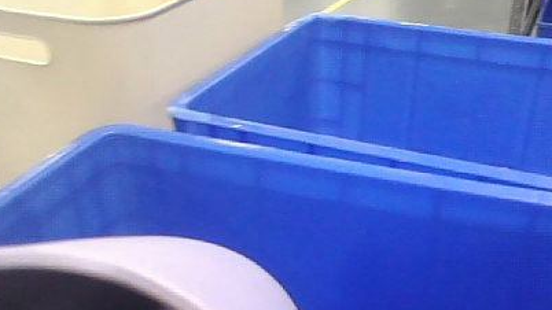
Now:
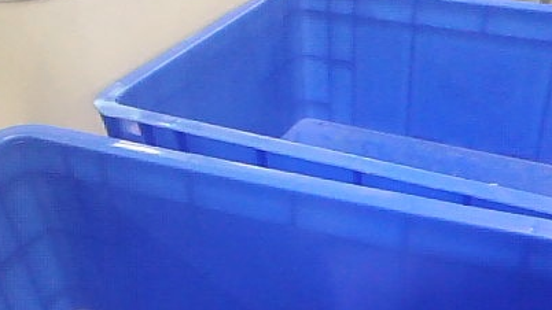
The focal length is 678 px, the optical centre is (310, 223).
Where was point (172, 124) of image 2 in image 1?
[236, 125]
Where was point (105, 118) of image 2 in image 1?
[176, 121]
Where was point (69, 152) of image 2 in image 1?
[155, 146]
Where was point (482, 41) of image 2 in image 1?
[476, 67]
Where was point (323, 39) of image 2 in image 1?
[338, 65]
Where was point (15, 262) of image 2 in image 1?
hidden
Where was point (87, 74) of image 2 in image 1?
[153, 87]
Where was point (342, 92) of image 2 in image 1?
[353, 111]
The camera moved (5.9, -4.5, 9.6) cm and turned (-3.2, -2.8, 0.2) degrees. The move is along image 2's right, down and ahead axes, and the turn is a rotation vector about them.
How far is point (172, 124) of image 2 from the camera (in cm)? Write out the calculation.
Same point in image 1: (236, 125)
Lens distortion: small
With the camera's turn undone = (236, 125) rotated by (3.2, 2.8, -0.2) degrees = (268, 87)
Disparity in x = 268 - 172 = 96 px
Pixels from centre = 268 - 310 = -42 px
Depth = (focal length × move right - pixels from centre × move ahead) / disparity = (678 × 5.9 - (-42) × 9.6) / 96 = (4000.2 - (-403.2)) / 96 = 4403.4 / 96 = 45.9 cm
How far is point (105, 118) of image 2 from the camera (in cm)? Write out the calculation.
Same point in image 1: (176, 121)
Lens distortion: small
With the camera's turn undone = (176, 121) rotated by (3.2, 2.8, -0.2) degrees = (209, 83)
Disparity in x = 209 - 105 = 104 px
Pixels from centre = 209 - 310 = -101 px
Depth = (focal length × move right - pixels from centre × move ahead) / disparity = (678 × 5.9 - (-101) × 9.6) / 104 = (4000.2 - (-969.6)) / 104 = 4969.8 / 104 = 47.8 cm
